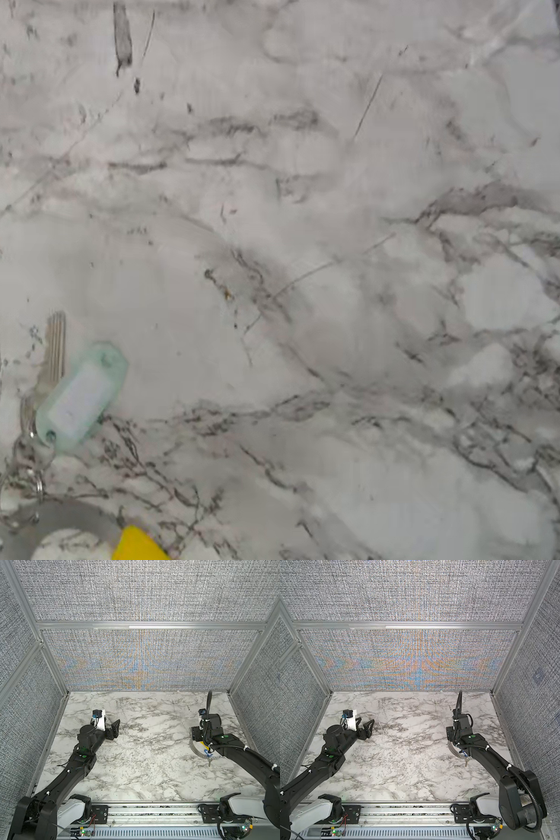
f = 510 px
the pale key at pixel (52, 361) depth (from camera):
8.0in
larger camera distance the point at (220, 196) or the point at (18, 499):
the point at (220, 196)
the point at (379, 534) z-depth:
9.7in
the pale key at pixel (52, 361) to the point at (220, 196) straight line:
4.6in
lens-to-point at (136, 185) distance:
9.8in
camera proximity the point at (449, 408) vs the point at (506, 212):
the point at (449, 408)
the point at (98, 381) depth (from camera):
8.2in
3D distance between the point at (98, 381) and the point at (449, 408):
6.7in
